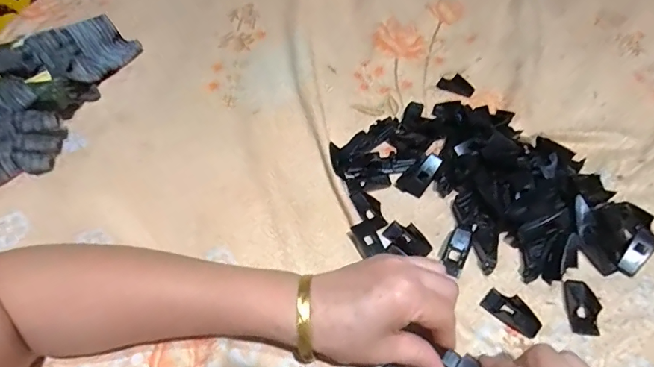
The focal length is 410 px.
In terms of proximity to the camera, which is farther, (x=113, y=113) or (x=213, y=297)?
(x=113, y=113)

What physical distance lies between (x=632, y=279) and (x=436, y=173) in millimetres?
176

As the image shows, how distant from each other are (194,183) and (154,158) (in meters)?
0.055

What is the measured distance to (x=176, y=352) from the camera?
0.302m

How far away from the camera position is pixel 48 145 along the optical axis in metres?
0.413

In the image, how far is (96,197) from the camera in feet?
1.280

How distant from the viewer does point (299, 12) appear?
1.839 feet

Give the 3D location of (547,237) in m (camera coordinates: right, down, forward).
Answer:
(0.179, 0.044, 0.336)

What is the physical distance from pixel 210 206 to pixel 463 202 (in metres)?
0.228

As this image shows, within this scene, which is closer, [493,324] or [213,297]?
[213,297]

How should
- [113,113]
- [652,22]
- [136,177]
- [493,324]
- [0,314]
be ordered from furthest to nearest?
1. [652,22]
2. [113,113]
3. [136,177]
4. [493,324]
5. [0,314]

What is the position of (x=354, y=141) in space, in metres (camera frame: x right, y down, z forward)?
(0.028, -0.043, 0.424)

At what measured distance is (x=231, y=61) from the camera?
0.525 m

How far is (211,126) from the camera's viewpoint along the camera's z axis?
0.441m

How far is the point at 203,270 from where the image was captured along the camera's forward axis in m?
0.287

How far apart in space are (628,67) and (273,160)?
443 mm

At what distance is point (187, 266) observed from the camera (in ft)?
0.945

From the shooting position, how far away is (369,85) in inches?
19.68

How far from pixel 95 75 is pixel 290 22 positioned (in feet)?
0.825

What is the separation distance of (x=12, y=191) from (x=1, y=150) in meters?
0.039

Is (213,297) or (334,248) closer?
(213,297)

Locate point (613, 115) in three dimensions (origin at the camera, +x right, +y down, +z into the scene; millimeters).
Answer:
(309, -74, 448)

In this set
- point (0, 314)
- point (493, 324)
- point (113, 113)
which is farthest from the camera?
point (113, 113)
